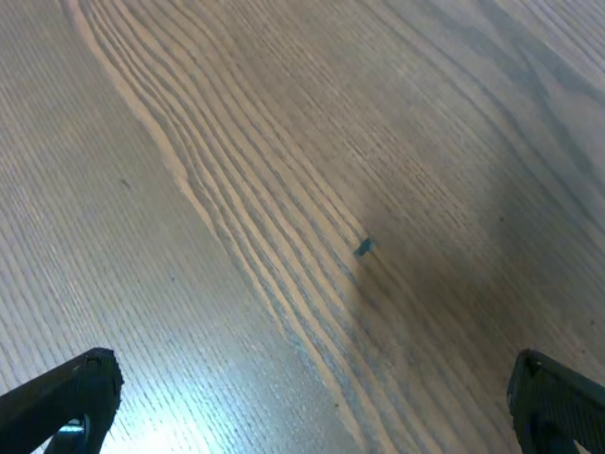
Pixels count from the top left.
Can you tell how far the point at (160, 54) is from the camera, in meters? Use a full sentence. The point at (160, 54) appears at a camera distance of 0.318 m.
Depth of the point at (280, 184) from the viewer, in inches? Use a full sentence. From the lens, the point at (280, 184) is about 11.2 in away.
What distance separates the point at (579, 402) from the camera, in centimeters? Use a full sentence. In camera coordinates, the point at (579, 402) has a depth of 6.7 cm.
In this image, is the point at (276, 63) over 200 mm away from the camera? Yes.
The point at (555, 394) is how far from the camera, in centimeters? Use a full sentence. The camera is separated from the point at (555, 394) by 7.4 cm.
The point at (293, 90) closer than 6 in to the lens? No.
